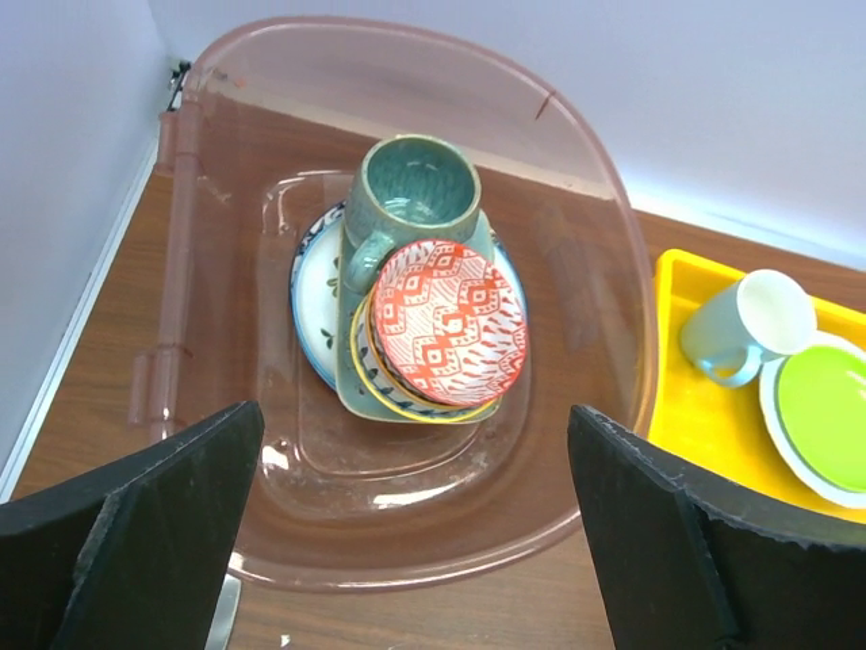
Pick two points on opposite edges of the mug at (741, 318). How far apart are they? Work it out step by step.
Real size ≈ 7.3 cm
Endpoints: (723, 290), (769, 359)
Size in pixels = √((769 − 723)² + (359 − 290)²) = 83 px
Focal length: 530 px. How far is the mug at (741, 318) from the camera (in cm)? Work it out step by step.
Depth = focal length × real size / size in pixels = 530 × 7.3 / 83 = 46.6 cm
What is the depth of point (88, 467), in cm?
41.1
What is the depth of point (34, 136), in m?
0.39
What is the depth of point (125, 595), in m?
0.08
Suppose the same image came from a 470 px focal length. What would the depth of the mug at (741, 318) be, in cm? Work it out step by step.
Depth = focal length × real size / size in pixels = 470 × 7.3 / 83 = 41.3 cm
